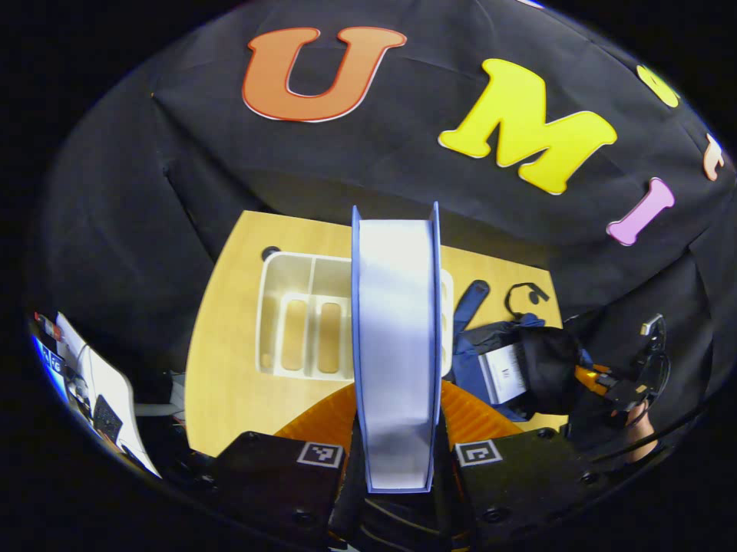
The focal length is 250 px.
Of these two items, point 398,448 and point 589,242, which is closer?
point 398,448

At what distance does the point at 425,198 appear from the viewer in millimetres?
538

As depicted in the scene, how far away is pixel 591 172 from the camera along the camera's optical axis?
31.6 centimetres

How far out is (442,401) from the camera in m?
0.102

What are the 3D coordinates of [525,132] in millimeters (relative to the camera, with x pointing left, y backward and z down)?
(-278, -304, -311)

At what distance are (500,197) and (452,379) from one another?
0.504 metres

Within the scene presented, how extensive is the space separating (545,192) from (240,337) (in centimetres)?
80.1

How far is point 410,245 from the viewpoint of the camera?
0.349 feet

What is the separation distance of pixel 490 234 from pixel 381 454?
672 millimetres

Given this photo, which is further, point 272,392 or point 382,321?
point 272,392

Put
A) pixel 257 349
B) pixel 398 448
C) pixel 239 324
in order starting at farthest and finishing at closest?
pixel 239 324 → pixel 257 349 → pixel 398 448

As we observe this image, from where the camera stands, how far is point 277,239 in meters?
0.634

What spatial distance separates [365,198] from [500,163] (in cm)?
32.8

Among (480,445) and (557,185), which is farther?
(557,185)

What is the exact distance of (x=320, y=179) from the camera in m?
0.523

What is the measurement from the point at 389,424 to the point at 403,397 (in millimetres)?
18

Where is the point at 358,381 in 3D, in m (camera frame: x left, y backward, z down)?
(0.006, -0.097, 0.052)

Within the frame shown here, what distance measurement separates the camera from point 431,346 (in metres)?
0.099

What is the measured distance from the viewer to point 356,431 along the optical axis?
0.270 feet

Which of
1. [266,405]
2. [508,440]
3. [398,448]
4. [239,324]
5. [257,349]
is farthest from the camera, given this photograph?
[239,324]

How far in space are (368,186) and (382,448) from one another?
55.0 cm

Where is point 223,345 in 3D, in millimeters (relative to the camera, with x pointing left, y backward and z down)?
(339, -468, 176)

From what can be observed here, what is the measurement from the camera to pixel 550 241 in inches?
22.62
